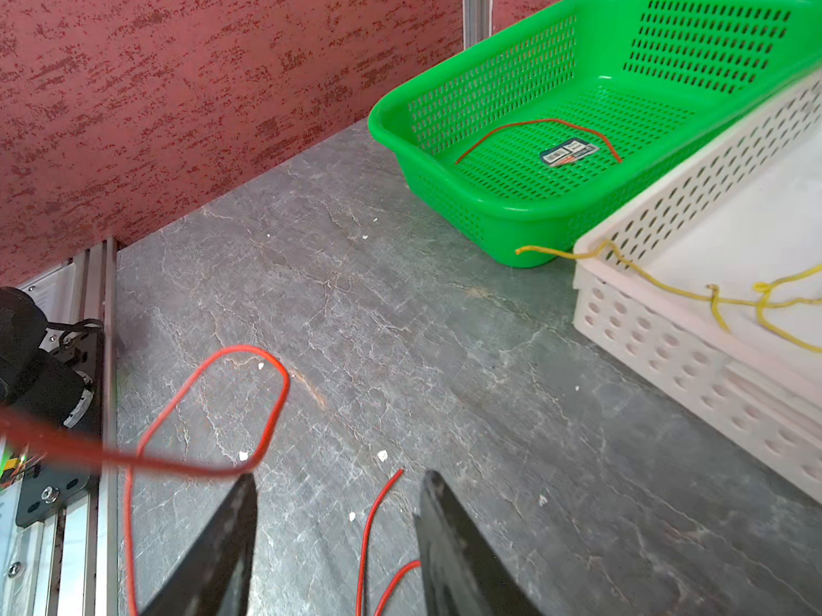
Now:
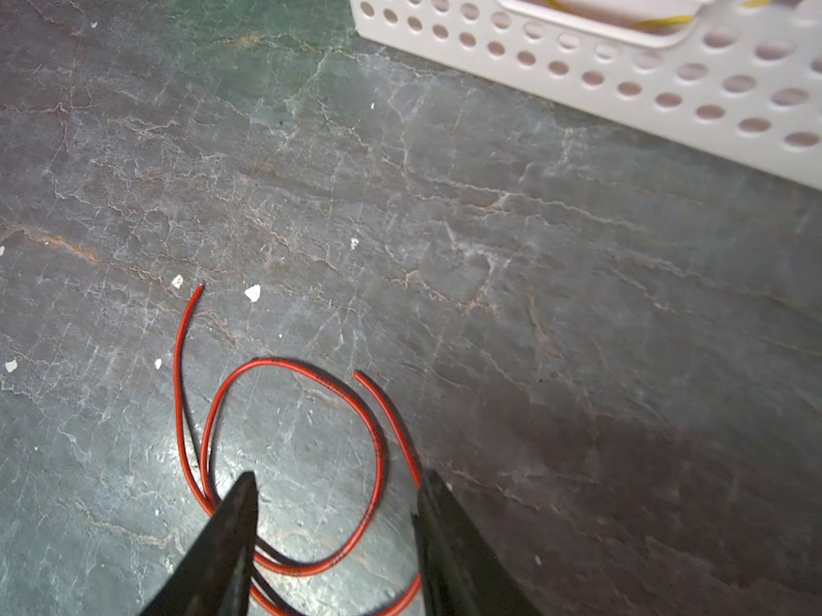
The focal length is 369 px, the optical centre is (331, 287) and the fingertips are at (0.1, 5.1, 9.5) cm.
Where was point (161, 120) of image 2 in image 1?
[398, 324]
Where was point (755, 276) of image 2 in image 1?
out of view
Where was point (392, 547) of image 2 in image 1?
out of view
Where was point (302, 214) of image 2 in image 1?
[498, 451]
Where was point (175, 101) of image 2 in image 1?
[411, 313]
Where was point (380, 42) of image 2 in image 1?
[592, 341]
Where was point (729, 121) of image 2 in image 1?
out of view
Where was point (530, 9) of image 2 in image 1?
[753, 402]
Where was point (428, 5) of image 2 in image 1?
[650, 348]
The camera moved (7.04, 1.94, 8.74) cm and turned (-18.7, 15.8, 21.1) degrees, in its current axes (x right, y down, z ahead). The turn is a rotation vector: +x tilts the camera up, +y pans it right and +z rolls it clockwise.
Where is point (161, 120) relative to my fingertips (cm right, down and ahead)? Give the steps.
Same point in image 1: (398, 324)
Lens distortion: small
Without the rotation = (398, 324) rotated by (18.7, -15.8, -21.1) degrees = (284, 196)
Parallax in x = 284 - 161 = 123 px
Pixels from centre = 284 - 331 = -47 px
Depth = (focal length · move right - pixels from centre · move ahead) / parallax = (369 · 7.04 - (-47) · 8.74) / 123 = (2597.76 - (-410.78)) / 123 = 3008.54 / 123 = 24.5 cm
Right of the camera ≈ -11.3 cm
Down from the camera ≈ -10.3 cm
Offset = (right, down, depth) - fingertips = (-11.3, -10.3, 24.5) - (0.1, 5.1, 9.5) = (-11.4, -15.4, 15.0) cm
Between the fingers? no
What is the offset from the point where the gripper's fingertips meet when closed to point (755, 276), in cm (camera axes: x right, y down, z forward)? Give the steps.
Same point in image 1: out of view, so can't triangulate
Depth by eye ≈ 15.0 cm
Right of the camera = (x - centre x) · depth / focal length = (755 - 331) · 15.0 / 369 = 17.2 cm
Down from the camera = (y - centre y) · depth / focal length = (276 - 287) · 15.0 / 369 = -0.4 cm
Offset = (right, down, depth) - fingertips = (17.2, -0.4, 15.0) - (0.1, 5.1, 9.5) = (17.1, -5.5, 5.5) cm
Between the fingers? no
